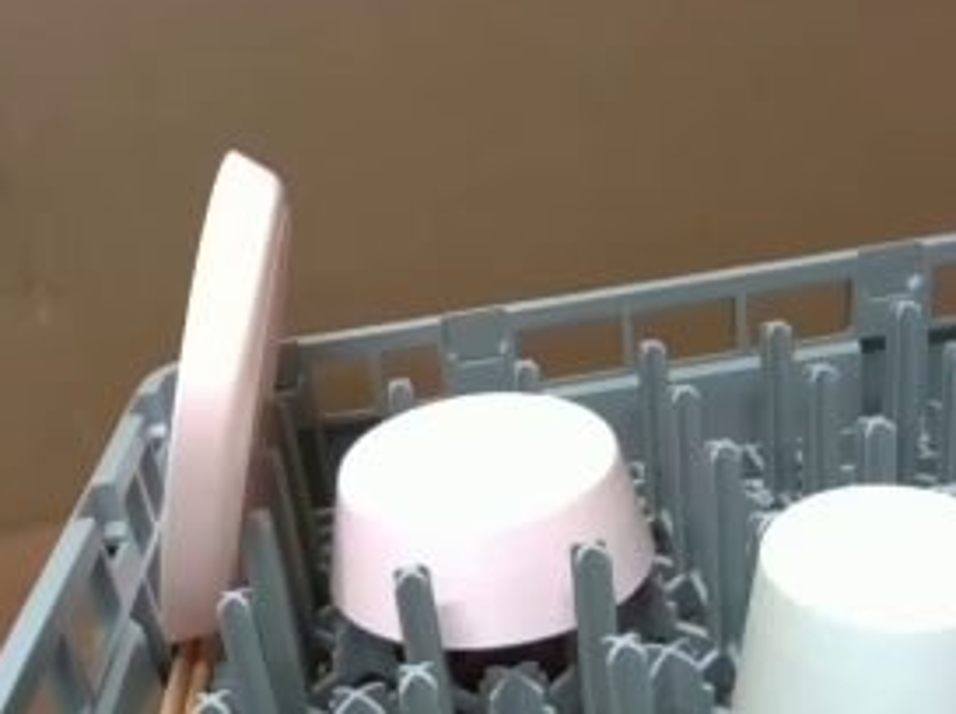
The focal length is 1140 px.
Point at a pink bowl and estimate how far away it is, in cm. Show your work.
Location: (485, 484)
Endpoints: (334, 519), (642, 519)
Size in the image = 642 - 334 = 308 px
Physical size ≈ 10.5 cm
Depth = focal length · physical size / size in the image = 1140 · 10.5 / 308 = 38.9 cm
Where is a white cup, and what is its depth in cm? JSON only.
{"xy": [887, 631], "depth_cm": 23.8}
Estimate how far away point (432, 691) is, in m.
0.28
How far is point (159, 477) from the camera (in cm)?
46.4
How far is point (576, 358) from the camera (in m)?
0.53
